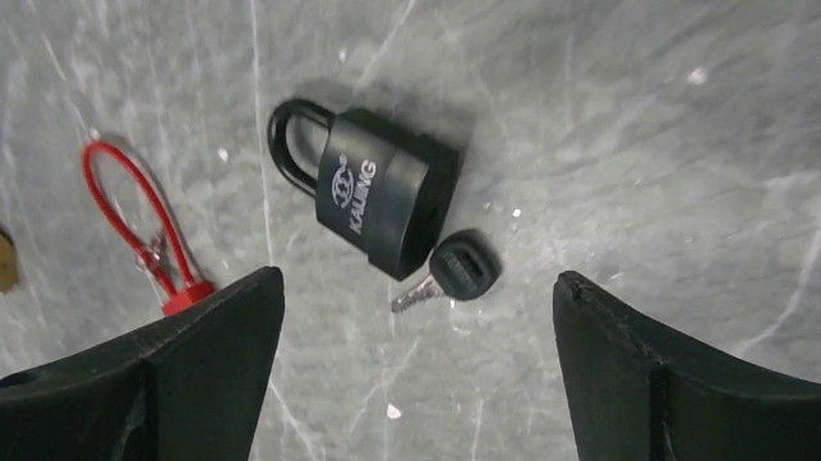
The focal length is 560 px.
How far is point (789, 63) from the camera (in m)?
0.156
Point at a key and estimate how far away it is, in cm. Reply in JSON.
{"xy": [465, 270], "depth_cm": 22.7}
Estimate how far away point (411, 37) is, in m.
0.210
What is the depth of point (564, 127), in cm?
19.4
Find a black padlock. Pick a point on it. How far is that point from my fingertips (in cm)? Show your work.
Where the fingertips would meet: at (418, 279), depth ≈ 14.9 cm
Black padlock: at (383, 185), depth ≈ 20.5 cm
Ahead = object depth - fingertip depth = 20.5 - 14.9 = 5.6 cm
Right of the fingertips ≈ -1.5 cm
Down from the fingertips ≈ -2.7 cm
Total distance = √(ahead² + right² + down²) = √(5.6² + (-1.5)² + (-2.7)²) = 6.4 cm
